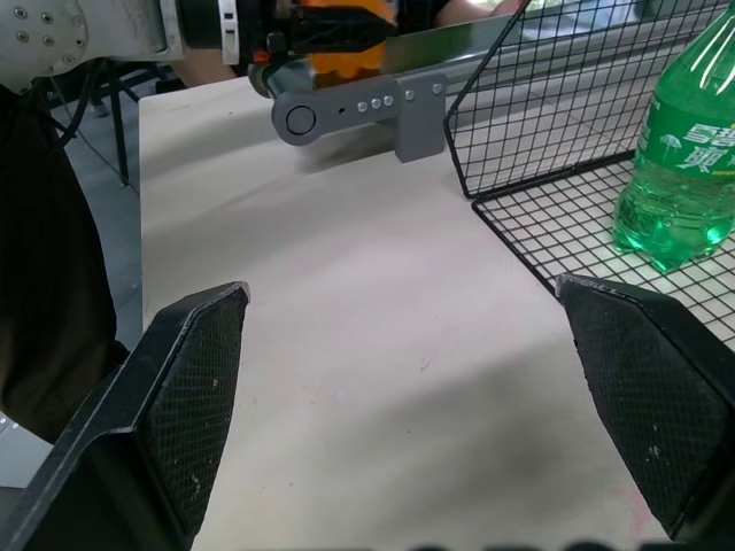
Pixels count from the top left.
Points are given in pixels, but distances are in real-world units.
Please give distance of point 234,341 from point 710,105.
Approximately 23.8 cm
Please give distance of point 325,282 from point 236,163.
Approximately 17.7 cm
Please give distance of point 521,334 from point 451,416.
Approximately 6.3 cm
camera to point 521,334 distance pls
Approximately 24.1 cm
How far away does point 234,341 sit from the point where this was shot?
Approximately 9.2 cm
From where the camera is, is point 451,416 the more distant one compared to point 325,282? Reply YES or NO.
NO
For this image, is point 710,105 less than 9 cm away from the camera? Reply YES or NO.
NO
If you measured from the camera, would point 703,251 or point 236,163 be closer?
Point 703,251
